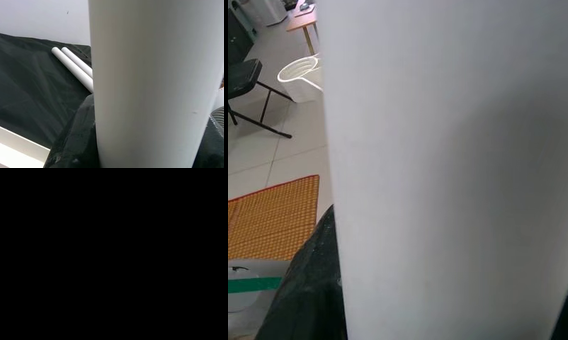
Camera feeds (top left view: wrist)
Input: Tell me the distance from the camera to the tube seen at 155,85. In centimetres, please.
Output: 5.2 cm.
Input: Give the depth of point 8,35 relative to the camera. In centimetres, please.
Output: 59.9 cm.
Input: Not the pixel distance, the real one: how far is the tube seen at 155,85 from point 116,3 (centimetres)?
Output: 2.4 cm.
Input: Between point 87,131 and point 63,8, what's closest to the camera?
Output: Point 87,131.
